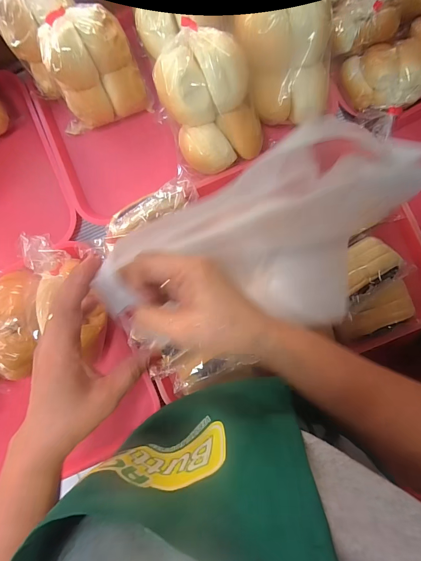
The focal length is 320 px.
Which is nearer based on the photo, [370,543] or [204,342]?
[370,543]

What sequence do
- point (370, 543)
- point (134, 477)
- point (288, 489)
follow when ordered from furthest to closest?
point (134, 477) > point (288, 489) > point (370, 543)

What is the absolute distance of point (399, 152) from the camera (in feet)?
1.102

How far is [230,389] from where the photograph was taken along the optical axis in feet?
1.085

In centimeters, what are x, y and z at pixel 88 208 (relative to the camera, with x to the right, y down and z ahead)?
(-18.3, -10.8, 48.2)

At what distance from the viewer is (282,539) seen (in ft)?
0.534

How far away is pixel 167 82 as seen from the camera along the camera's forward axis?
0.361m

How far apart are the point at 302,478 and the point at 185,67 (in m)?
0.391

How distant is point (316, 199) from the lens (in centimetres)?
33.0

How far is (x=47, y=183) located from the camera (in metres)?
0.595

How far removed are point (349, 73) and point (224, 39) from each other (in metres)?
0.209

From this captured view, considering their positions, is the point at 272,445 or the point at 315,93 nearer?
the point at 272,445

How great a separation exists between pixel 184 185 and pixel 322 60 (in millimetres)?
222

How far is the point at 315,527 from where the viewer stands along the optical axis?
162 millimetres

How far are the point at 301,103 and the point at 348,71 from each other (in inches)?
4.80

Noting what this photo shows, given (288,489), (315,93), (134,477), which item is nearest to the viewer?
(288,489)

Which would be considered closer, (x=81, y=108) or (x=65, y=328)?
(x=65, y=328)

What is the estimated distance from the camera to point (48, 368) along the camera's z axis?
24.3cm

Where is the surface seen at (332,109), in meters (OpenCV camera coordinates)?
(0.176, -0.246, 0.464)

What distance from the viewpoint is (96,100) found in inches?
17.21

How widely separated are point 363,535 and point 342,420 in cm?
10.0

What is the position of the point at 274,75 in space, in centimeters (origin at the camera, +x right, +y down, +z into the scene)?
(7.6, -24.4, 38.2)
